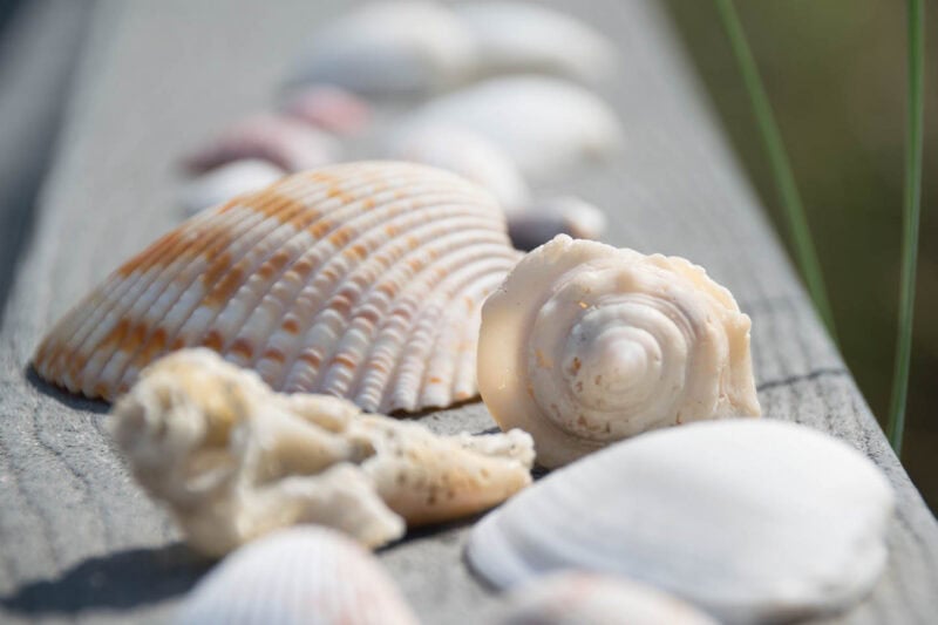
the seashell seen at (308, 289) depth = 0.308 meters
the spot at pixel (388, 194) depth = 0.324 meters
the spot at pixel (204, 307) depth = 0.310 meters
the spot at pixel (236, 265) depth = 0.311 meters
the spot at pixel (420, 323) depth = 0.311 meters
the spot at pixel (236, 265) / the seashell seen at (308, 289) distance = 0.011 meters
